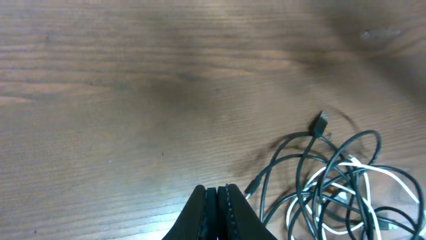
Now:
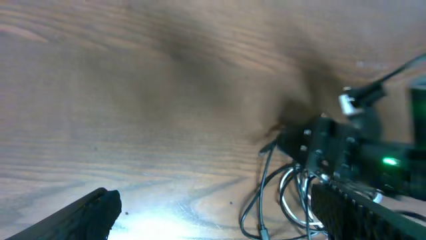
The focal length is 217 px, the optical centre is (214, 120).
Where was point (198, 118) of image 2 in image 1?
[163, 159]
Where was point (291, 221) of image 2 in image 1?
out of view
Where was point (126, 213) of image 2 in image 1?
out of view
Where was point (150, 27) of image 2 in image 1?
[80, 57]
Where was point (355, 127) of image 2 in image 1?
moved
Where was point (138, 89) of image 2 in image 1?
[78, 141]
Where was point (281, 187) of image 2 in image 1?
[289, 222]
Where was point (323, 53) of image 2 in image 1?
[313, 33]
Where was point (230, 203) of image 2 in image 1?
out of view
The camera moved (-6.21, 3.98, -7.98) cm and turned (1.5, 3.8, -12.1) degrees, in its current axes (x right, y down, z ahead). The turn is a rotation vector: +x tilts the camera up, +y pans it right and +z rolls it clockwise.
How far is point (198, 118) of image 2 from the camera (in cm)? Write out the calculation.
In image 1: (163, 159)
Lens distortion: small
Without the rotation = (163, 159) rotated by (-1.5, -3.8, 12.1) degrees = (140, 152)
Shift in x = 140 − 198 = -58 px
Pixels from centre = 140 − 214 = -74 px
Depth = (focal length × move right − pixels from centre × move ahead) ÷ shift = (217 × (-6.21) − (-74) × (-7.98)) ÷ (-58) = (-1347.57 − 590.52) ÷ (-58) = -1938.09 ÷ (-58) = 33.4 cm
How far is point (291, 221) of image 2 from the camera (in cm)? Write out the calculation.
In image 1: out of view, so can't triangulate
Estimated depth ≈ 34.4 cm
